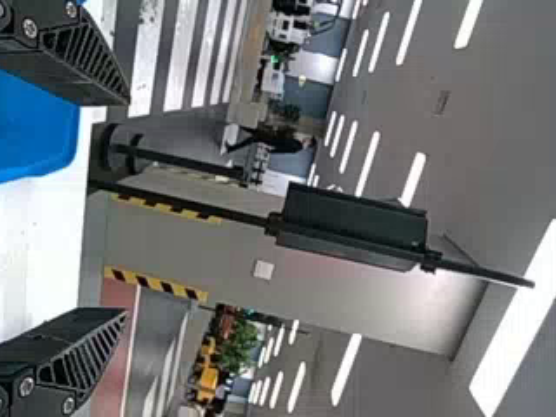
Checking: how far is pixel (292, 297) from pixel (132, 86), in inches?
74

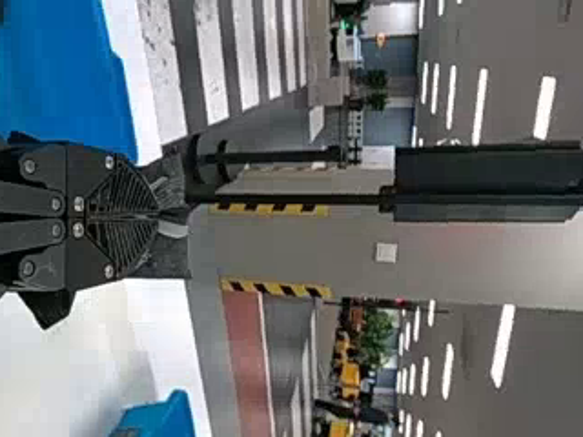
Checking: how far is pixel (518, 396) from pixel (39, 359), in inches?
197

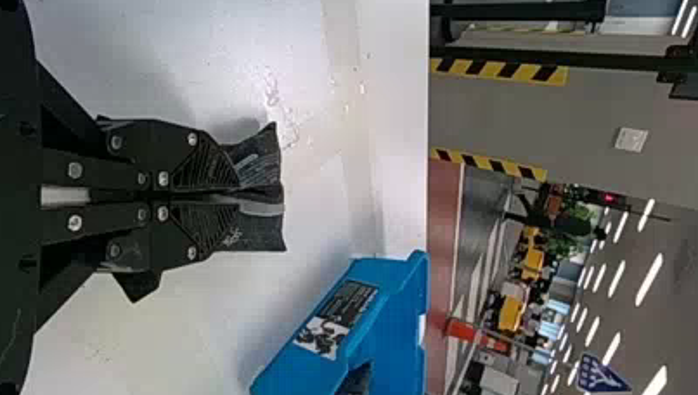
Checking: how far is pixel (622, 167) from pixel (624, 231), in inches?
318

